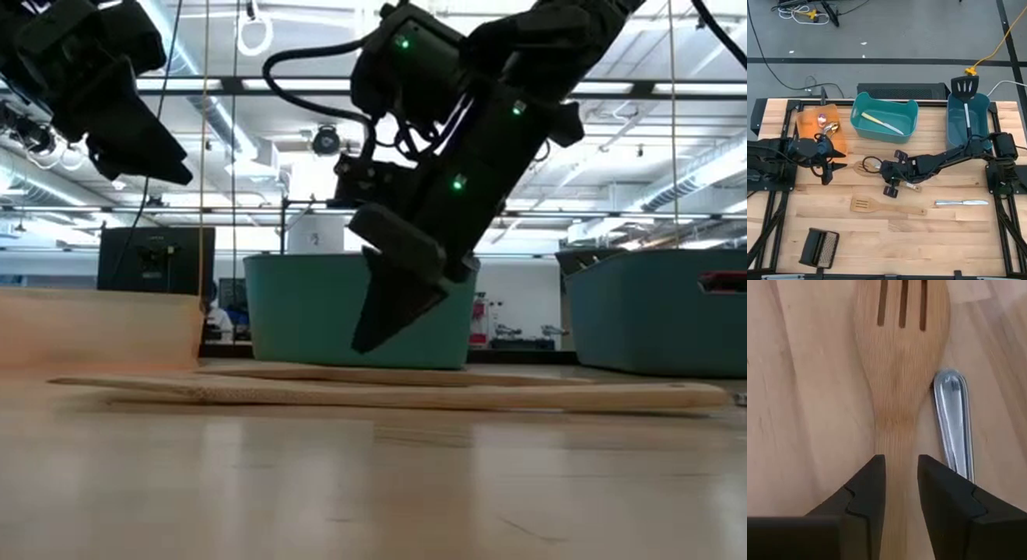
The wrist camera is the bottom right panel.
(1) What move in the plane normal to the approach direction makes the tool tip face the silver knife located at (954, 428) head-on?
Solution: Slide 0.029 m right and 0.004 m up.
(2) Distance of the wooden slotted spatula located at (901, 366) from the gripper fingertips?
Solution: Distance is 0.058 m.
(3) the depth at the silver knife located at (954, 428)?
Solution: Looks like 0.137 m.
